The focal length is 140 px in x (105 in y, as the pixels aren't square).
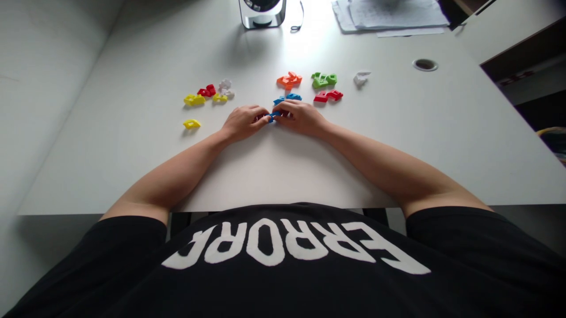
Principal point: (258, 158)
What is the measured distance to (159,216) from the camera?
0.799 feet

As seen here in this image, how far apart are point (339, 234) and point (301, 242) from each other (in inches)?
3.22

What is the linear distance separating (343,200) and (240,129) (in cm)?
29.3

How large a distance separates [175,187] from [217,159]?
11.1 centimetres

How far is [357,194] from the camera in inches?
11.47

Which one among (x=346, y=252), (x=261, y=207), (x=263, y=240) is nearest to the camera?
(x=346, y=252)

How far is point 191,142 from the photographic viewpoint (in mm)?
362

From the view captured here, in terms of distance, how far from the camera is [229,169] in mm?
312

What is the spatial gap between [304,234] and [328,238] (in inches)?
1.27

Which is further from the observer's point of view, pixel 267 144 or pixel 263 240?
pixel 267 144

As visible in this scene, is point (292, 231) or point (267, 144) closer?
point (292, 231)

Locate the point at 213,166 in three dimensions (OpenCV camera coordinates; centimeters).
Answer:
(-10.3, 2.6, 31.9)

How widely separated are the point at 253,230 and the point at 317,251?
10.4 cm

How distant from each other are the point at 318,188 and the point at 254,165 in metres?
0.150

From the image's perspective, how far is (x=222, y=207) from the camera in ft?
0.959

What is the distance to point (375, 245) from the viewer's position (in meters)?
0.191

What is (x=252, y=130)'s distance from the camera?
0.315 meters

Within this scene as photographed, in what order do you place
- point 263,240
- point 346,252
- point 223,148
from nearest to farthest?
point 346,252 → point 263,240 → point 223,148

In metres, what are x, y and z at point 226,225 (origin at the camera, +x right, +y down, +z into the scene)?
(-0.058, 0.162, 0.251)

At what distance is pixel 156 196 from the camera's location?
0.826 feet

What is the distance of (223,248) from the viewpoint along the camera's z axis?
183mm

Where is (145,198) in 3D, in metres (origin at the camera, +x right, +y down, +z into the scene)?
(-0.199, 0.094, 0.243)

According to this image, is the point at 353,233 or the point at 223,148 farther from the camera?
the point at 223,148
